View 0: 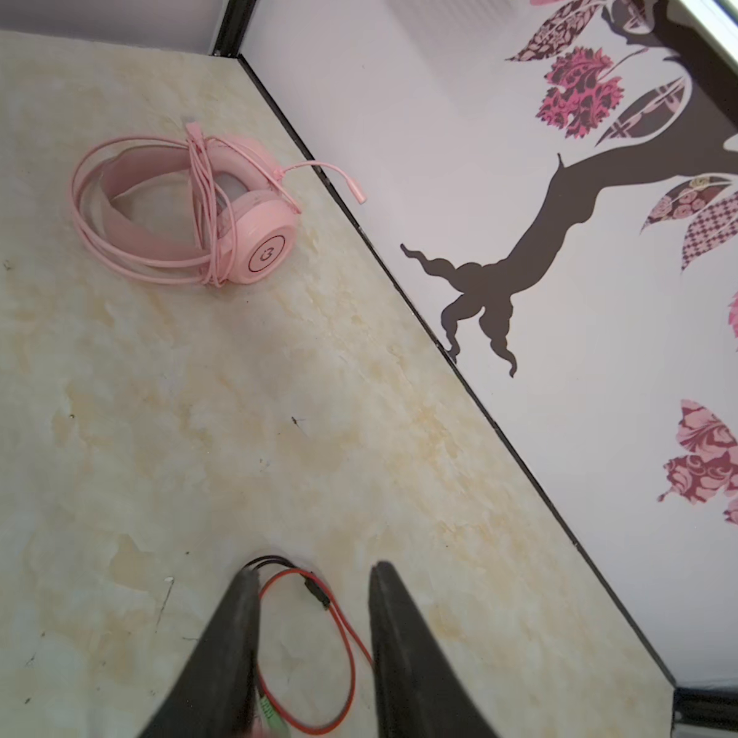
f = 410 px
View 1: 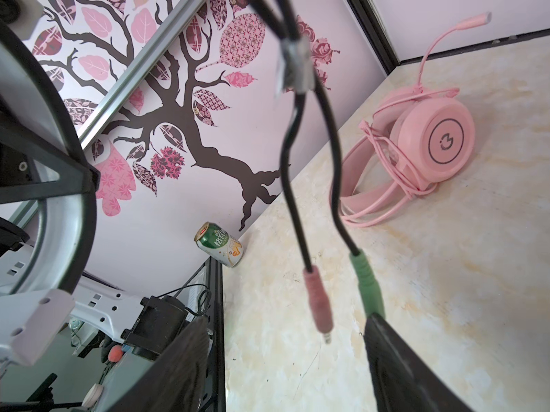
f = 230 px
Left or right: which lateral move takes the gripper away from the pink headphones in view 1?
left
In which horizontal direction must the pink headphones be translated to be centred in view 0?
right
